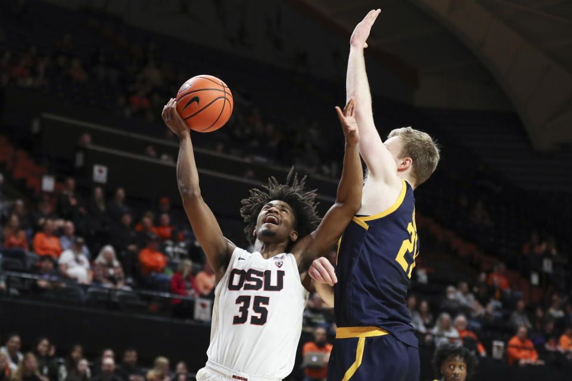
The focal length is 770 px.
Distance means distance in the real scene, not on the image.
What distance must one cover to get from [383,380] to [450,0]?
1795cm

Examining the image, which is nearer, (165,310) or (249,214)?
(249,214)

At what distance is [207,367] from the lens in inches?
179

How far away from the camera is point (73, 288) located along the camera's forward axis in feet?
34.0

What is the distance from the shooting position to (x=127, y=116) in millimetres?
15398

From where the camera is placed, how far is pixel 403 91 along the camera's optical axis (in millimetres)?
26562

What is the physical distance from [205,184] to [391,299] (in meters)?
11.0

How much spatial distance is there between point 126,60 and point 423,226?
856cm

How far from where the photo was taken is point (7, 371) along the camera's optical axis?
877cm

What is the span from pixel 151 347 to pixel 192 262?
226cm

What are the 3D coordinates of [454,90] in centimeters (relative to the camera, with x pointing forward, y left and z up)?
(2695, -591, 353)

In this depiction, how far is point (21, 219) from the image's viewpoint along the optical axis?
11078 millimetres

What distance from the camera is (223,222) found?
47.6 feet

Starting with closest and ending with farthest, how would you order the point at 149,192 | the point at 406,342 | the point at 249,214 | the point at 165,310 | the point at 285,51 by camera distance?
the point at 406,342, the point at 249,214, the point at 165,310, the point at 149,192, the point at 285,51

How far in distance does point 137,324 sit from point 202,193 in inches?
167

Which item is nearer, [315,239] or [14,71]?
[315,239]

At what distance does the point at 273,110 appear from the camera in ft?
70.4

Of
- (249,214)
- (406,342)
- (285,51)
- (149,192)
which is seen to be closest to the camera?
(406,342)

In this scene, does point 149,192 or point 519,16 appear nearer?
point 149,192

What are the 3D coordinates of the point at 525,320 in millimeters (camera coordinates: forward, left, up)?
(15203, -4750, -2579)

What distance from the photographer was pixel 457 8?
20547mm

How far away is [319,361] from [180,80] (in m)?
10.1

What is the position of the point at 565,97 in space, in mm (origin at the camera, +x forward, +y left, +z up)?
(23812, -8660, 2893)
